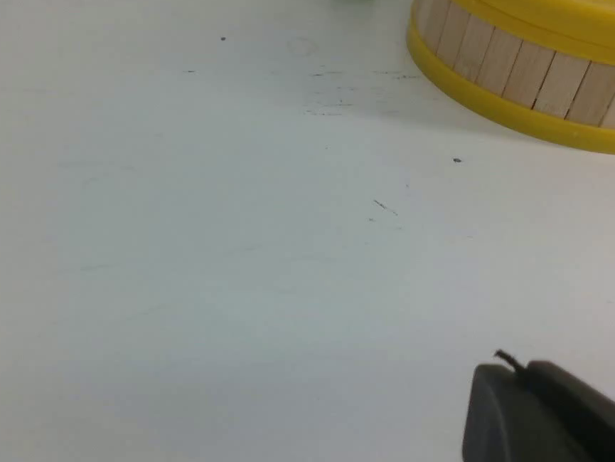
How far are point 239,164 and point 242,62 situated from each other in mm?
106

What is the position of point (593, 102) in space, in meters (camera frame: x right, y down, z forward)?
(0.156, -0.070, 0.366)

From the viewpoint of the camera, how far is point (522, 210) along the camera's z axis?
337 mm

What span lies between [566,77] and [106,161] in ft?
0.82

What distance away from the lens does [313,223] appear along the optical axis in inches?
12.29

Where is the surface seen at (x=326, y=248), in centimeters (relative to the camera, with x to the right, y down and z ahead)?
(0.9, 0.8, 30.0)

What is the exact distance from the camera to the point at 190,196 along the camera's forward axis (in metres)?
0.32

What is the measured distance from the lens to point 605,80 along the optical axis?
1.170 ft

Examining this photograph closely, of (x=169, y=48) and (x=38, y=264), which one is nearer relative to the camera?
(x=38, y=264)

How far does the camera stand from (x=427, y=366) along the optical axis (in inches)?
10.22

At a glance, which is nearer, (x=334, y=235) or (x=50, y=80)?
(x=334, y=235)

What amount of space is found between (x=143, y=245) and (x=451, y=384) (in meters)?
0.14

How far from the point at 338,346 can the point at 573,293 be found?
11.5 centimetres

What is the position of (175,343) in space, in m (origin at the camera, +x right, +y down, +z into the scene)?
(-0.052, 0.045, 0.252)

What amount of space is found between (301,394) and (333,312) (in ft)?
0.14

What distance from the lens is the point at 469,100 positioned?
39.9 cm

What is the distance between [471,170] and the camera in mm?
357

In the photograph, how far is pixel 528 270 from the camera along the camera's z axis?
1.004 feet

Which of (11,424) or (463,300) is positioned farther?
(463,300)

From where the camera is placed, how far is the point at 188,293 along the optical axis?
27.1 centimetres

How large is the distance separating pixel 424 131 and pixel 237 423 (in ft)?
0.71

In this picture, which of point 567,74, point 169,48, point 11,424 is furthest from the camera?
point 169,48

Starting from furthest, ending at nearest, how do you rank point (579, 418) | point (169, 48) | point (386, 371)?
1. point (169, 48)
2. point (386, 371)
3. point (579, 418)
